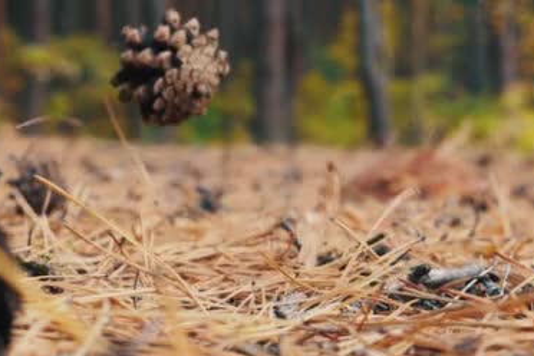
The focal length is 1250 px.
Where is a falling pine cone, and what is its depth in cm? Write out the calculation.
Location: (170, 69)
Opposite edges: (119, 98), (217, 42)
Span in the image = √((217 − 119)² + (98 − 42)²) = 113 px
Physical span ≈ 4.6 cm
Distance from the camera = focal length × physical span ÷ span in the image = 1250 × 4.6 ÷ 113 = 50.9 cm
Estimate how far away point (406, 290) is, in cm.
49.0
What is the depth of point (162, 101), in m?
0.508
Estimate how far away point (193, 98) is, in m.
0.512
